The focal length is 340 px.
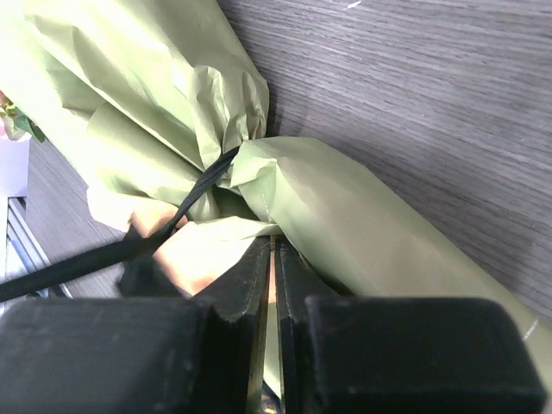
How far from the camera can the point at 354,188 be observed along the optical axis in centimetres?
11.2

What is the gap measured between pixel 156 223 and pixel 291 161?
0.287 ft

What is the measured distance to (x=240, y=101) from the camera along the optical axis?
158 mm

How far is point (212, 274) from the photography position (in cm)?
13.9

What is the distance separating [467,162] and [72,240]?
16.23 inches

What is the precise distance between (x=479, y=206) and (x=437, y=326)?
0.117m

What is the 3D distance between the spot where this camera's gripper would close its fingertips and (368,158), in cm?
6.1

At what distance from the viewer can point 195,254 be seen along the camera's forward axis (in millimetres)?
146

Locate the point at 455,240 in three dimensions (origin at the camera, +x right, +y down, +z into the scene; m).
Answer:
(0.073, 0.014, 0.136)

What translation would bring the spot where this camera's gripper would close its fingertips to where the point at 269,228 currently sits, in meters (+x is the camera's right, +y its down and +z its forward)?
(0.000, -0.009, -0.020)

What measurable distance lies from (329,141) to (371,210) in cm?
6.9

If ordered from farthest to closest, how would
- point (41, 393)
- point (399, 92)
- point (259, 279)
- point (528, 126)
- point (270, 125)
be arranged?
1. point (270, 125)
2. point (399, 92)
3. point (528, 126)
4. point (259, 279)
5. point (41, 393)

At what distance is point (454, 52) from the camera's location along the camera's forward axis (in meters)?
0.131

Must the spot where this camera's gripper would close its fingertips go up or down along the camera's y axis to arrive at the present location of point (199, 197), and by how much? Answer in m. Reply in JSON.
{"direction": "up", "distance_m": 0.022}

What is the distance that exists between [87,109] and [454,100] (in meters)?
0.193

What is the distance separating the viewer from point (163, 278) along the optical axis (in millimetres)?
154

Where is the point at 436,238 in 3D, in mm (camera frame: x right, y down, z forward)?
(55, 11, 115)

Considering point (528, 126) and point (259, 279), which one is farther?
point (528, 126)

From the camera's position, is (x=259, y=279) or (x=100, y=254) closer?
(x=259, y=279)

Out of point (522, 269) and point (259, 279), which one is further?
point (522, 269)

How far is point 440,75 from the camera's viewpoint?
13.5 centimetres

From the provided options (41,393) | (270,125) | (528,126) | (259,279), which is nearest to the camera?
(41,393)

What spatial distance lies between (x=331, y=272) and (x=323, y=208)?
0.066ft

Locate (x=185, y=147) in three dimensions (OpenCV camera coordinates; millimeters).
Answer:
(-46, -30, 170)

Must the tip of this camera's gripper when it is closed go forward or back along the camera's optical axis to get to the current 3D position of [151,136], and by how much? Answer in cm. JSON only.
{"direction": "forward", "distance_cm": 3.0}

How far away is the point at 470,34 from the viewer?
0.417 feet

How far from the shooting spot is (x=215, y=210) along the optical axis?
16.1 cm
